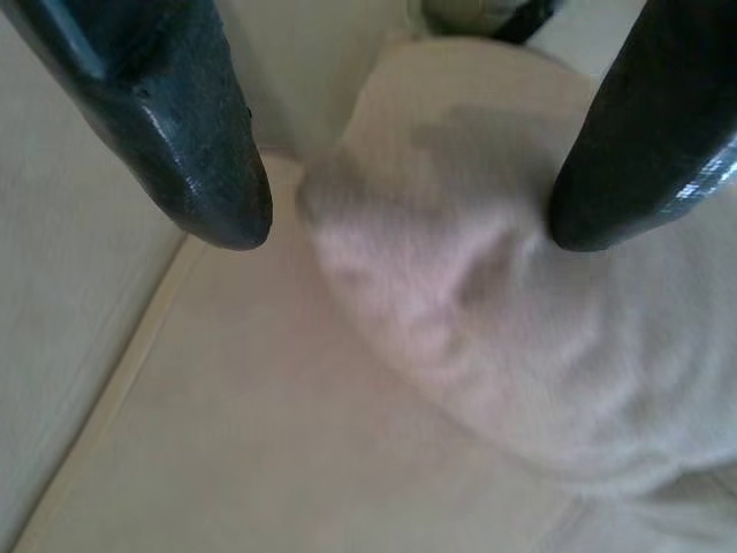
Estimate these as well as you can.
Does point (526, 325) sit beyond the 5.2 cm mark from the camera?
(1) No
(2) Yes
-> 2
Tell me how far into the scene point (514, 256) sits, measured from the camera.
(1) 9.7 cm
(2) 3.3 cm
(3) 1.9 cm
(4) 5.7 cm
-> 1
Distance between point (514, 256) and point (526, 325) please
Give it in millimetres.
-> 18 mm
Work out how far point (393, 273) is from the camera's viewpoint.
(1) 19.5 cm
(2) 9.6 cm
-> 2
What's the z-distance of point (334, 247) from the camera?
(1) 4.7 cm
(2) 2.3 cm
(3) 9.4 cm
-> 3
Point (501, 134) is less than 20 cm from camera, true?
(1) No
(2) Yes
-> 2
